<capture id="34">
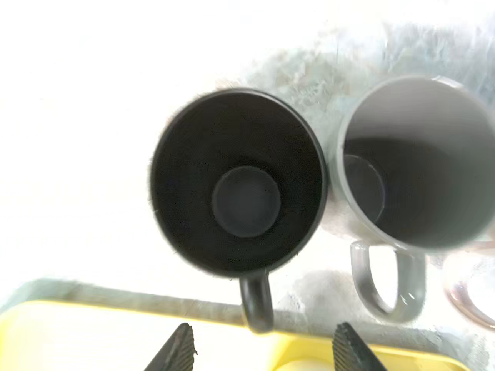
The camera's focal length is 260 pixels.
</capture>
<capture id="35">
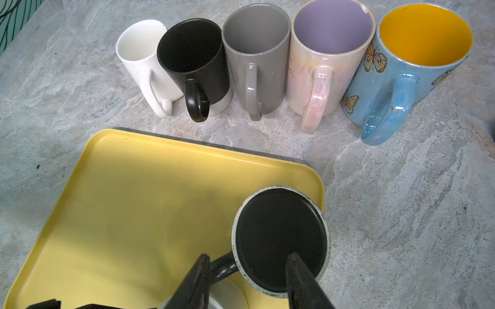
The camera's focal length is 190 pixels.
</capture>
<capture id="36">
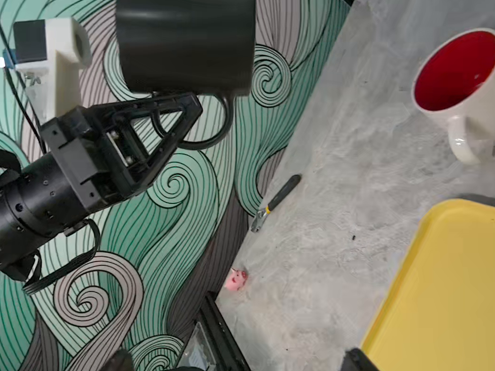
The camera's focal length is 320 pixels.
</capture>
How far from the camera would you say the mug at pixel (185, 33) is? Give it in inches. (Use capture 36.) 8.8 in.
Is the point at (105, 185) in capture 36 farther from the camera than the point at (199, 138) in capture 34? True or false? True.
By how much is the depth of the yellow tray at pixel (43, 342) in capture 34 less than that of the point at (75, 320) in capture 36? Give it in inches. 17.1 in.
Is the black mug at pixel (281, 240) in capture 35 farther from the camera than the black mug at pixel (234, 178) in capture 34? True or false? False.
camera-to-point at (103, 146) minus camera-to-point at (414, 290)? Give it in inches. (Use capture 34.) 5.0 in.
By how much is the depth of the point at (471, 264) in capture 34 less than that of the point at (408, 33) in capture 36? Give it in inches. 12.1 in.
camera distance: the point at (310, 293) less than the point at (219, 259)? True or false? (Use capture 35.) True.
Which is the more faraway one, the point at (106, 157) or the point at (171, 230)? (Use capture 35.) The point at (106, 157).
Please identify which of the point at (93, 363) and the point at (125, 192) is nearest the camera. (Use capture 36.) The point at (125, 192).
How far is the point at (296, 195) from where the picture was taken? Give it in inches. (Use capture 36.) 23.7 in.
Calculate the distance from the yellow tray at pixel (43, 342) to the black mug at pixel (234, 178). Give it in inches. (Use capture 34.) 7.7 in.
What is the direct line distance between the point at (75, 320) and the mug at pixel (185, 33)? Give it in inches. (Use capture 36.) 25.3 in.
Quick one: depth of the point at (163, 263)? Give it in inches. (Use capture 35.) 9.7 in.
